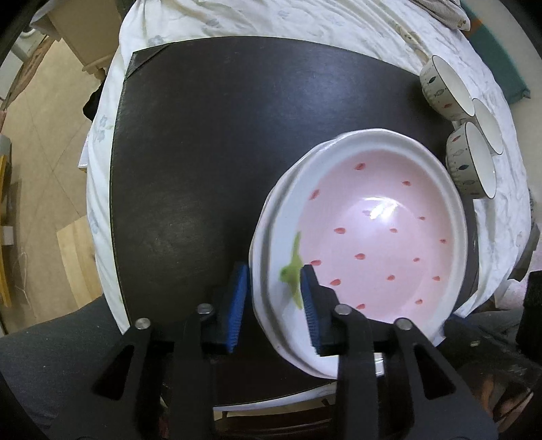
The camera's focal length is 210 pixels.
the spot at (338, 285) depth (from camera) (centimeters): 13.7
the spot at (251, 355) to the spot at (294, 391) straight line (centimeters): 6.9
the spot at (313, 86) depth estimate (centimeters): 18.0
